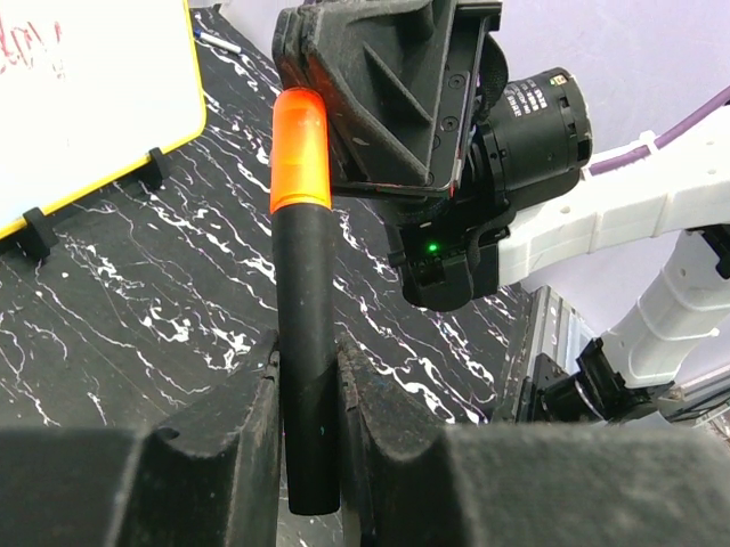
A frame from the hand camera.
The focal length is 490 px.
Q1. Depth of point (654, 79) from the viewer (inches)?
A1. 27.2 in

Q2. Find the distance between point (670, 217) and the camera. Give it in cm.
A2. 33.3 cm

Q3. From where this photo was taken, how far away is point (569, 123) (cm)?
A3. 26.3 cm

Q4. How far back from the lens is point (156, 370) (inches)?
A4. 14.5 in

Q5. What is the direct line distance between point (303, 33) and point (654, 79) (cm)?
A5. 72.7 cm

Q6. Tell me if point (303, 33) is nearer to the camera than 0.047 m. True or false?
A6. False

